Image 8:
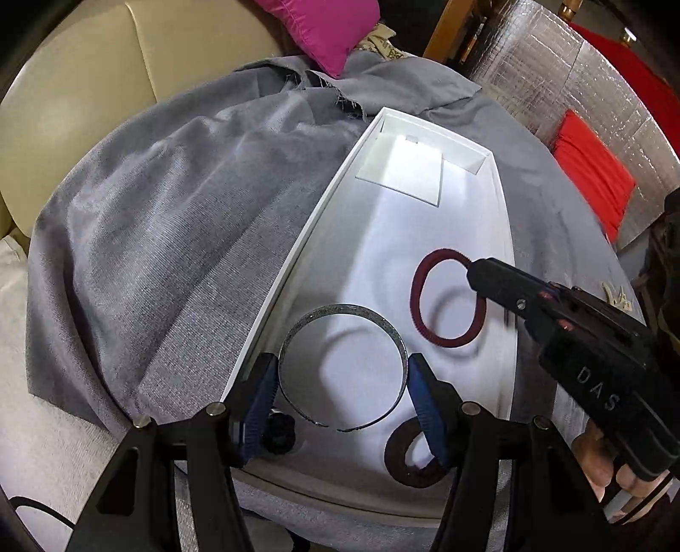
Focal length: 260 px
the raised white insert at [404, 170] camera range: 23.0 cm
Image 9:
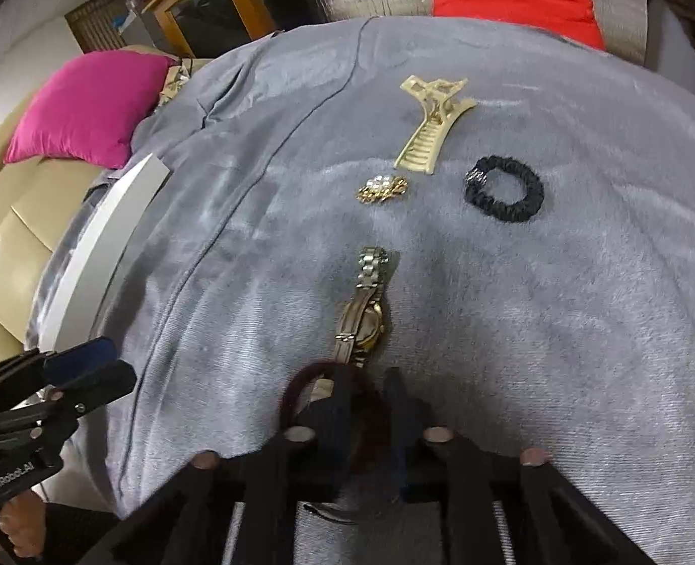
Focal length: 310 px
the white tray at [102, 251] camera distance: 27.5 cm
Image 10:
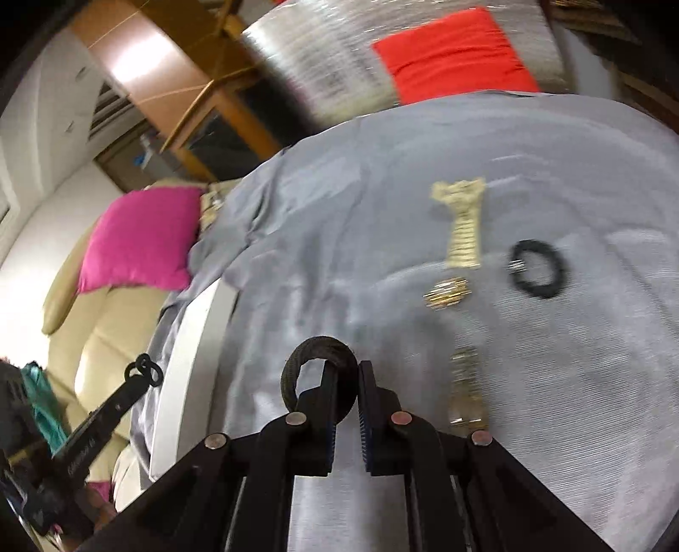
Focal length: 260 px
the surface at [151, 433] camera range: 38.7 cm
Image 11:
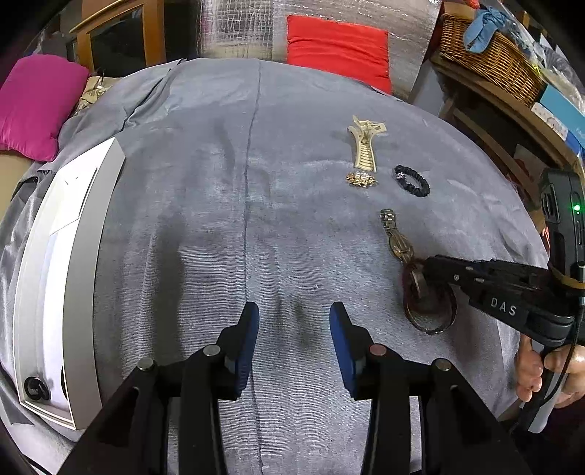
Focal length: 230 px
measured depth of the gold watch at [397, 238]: 21.5 cm
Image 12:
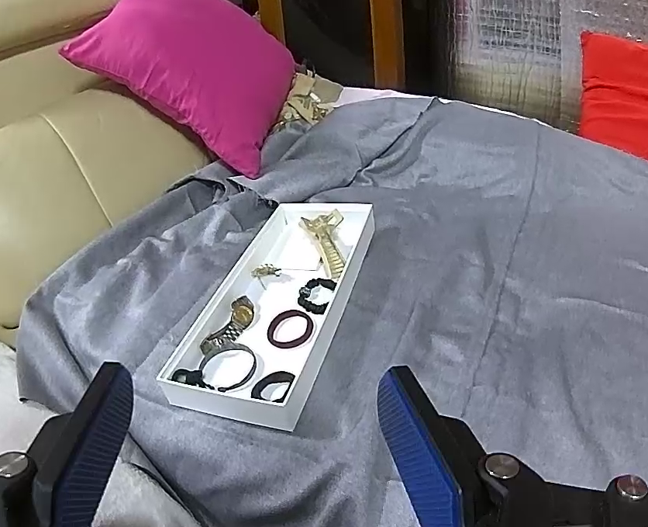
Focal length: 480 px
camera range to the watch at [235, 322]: 52.5 cm
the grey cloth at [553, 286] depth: 55.7 cm
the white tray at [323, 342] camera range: 47.0 cm
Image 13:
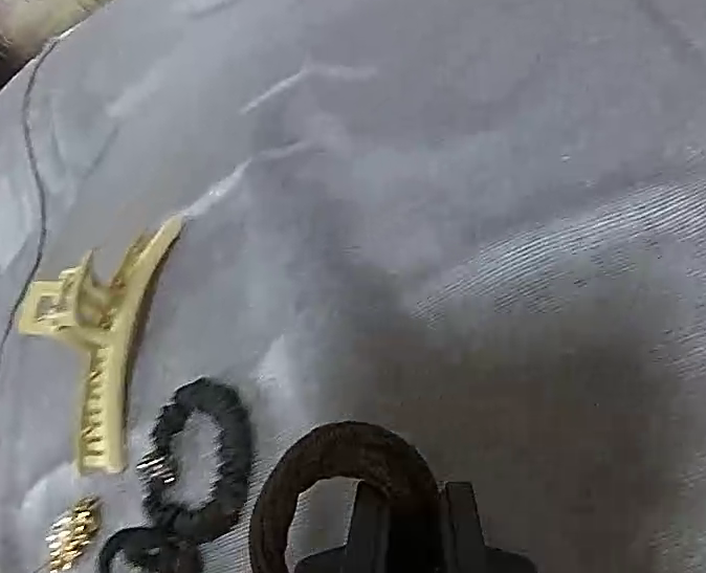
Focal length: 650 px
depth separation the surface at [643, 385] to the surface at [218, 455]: 6.8 cm
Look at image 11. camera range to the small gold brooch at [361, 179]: 25.4 cm
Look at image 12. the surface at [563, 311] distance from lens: 51.7 cm
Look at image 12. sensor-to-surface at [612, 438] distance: 36.3 cm
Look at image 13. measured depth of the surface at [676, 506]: 11.7 cm
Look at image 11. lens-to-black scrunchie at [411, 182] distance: 27.5 cm
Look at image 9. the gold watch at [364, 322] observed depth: 15.4 cm
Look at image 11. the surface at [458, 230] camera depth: 23.5 cm
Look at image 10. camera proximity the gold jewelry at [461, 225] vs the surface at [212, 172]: The gold jewelry at [461, 225]
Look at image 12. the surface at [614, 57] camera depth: 91.6 cm
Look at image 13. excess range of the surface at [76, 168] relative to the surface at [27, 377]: 14.0 cm
